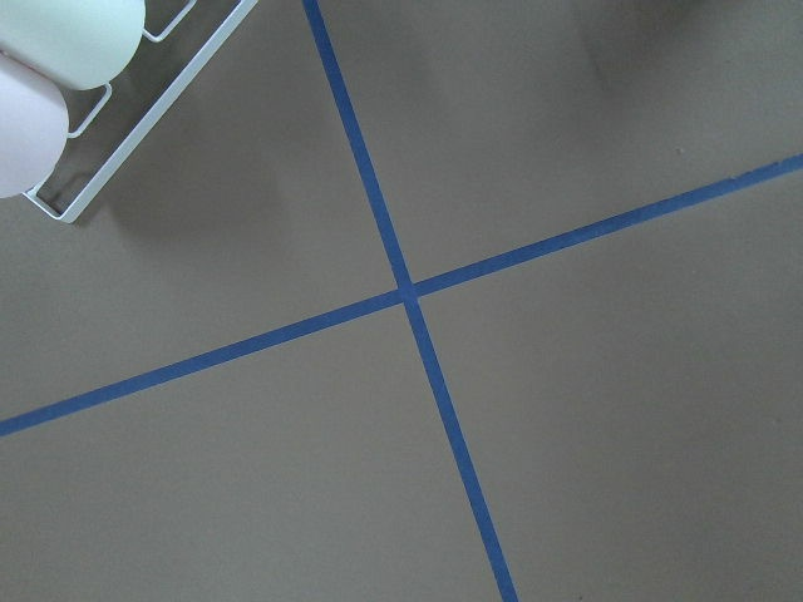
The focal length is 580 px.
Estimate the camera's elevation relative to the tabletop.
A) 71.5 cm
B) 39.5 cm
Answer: B) 39.5 cm
